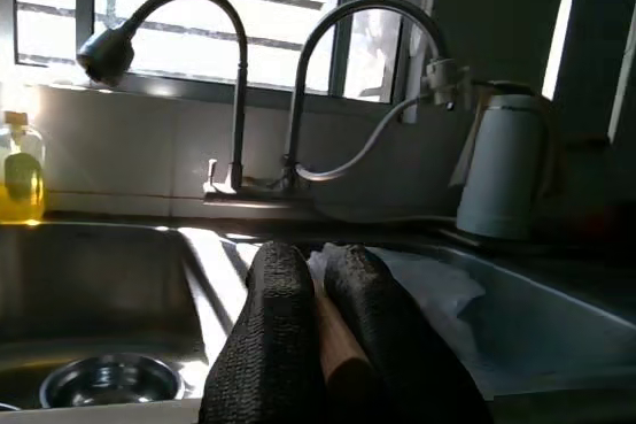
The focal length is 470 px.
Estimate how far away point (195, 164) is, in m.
0.76
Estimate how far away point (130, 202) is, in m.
0.75
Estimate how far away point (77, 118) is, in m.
0.70
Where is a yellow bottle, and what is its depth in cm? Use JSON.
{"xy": [16, 149], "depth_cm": 62.5}
